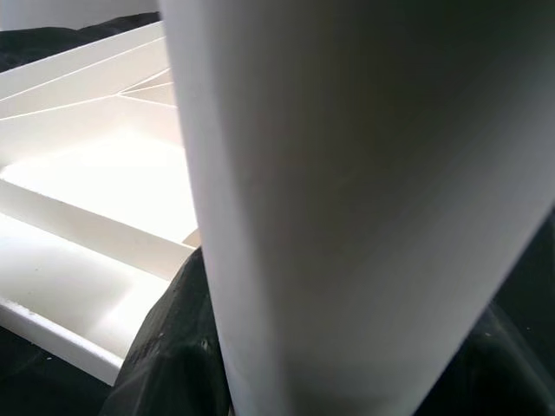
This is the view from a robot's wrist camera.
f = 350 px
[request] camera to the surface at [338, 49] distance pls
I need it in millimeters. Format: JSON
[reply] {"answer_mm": 39}
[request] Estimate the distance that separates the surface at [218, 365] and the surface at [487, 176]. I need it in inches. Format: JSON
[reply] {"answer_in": 2.0}
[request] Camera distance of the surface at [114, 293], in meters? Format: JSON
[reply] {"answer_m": 0.159}
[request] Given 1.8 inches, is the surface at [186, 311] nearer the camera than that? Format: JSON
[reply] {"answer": false}
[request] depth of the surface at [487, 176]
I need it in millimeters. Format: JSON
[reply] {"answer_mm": 49}
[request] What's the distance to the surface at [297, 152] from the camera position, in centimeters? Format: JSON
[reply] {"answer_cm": 4.5}
